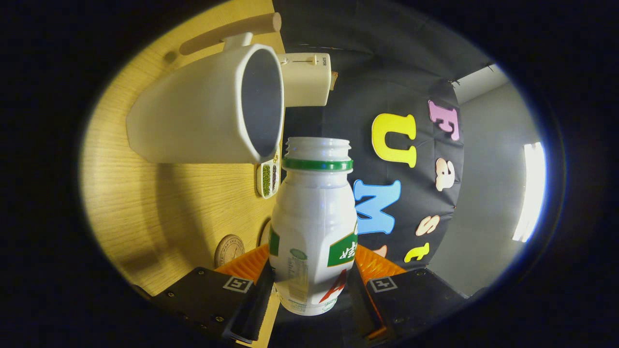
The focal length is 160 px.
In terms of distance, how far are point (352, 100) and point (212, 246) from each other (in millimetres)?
928

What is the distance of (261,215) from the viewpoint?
1.267ft

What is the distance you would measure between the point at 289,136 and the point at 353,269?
0.736m

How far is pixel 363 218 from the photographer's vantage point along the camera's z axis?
0.794 meters

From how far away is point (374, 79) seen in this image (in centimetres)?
77.0

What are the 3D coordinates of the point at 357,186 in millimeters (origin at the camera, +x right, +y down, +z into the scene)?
(222, 38, 781)

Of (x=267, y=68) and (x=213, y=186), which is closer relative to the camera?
(x=267, y=68)

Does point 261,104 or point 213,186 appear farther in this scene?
point 213,186

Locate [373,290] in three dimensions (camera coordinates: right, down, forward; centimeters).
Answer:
(3.1, 6.5, 5.8)

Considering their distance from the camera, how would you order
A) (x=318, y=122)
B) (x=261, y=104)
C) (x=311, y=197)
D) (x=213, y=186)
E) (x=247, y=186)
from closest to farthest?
(x=311, y=197)
(x=261, y=104)
(x=213, y=186)
(x=247, y=186)
(x=318, y=122)

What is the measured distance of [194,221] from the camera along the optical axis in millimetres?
144

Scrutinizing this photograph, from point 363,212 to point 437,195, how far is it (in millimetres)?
572

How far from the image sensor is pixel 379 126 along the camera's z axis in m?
0.781

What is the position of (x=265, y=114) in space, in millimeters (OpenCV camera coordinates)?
(-40, -64, 120)

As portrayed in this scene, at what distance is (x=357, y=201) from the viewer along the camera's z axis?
786mm

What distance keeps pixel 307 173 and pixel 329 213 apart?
0.081ft

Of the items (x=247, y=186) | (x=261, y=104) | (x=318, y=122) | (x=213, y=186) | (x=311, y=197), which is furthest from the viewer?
(x=318, y=122)

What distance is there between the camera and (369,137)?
0.777 m

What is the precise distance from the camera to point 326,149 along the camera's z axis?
76 millimetres

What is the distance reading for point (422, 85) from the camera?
2.643 ft

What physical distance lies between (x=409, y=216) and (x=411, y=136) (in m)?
0.562

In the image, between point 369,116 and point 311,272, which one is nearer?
point 311,272

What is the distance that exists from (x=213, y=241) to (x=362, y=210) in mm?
741
